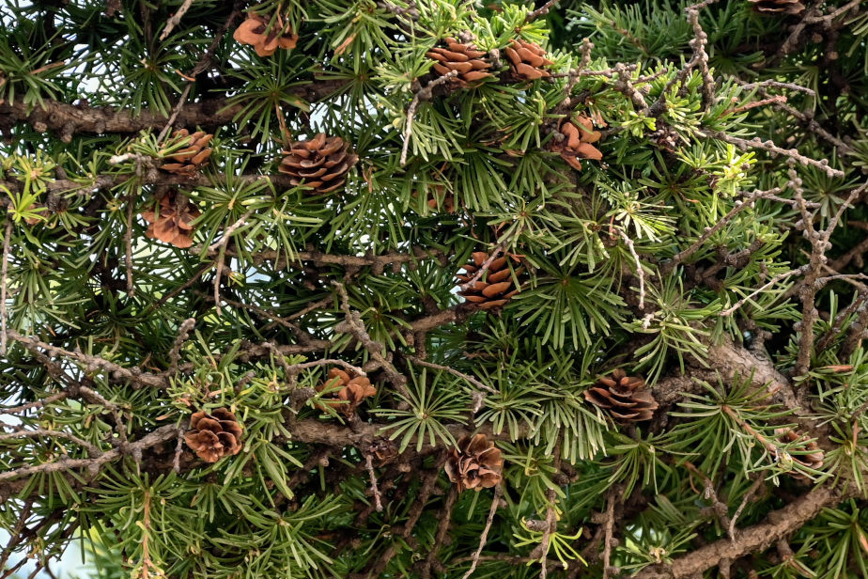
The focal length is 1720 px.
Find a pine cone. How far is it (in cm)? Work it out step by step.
Position in the image: (319, 163)
Opposite edges: (279, 168), (356, 158)
Size in the image = √((356 − 279)² + (168 − 158)²) = 78 px
True size ≈ 2.3 cm
Distance from the camera = focal length × true size / size in the image = 1720 × 2.3 / 78 = 50.7 cm
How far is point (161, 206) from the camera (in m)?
0.512
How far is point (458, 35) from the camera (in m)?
0.505
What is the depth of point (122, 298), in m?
0.554
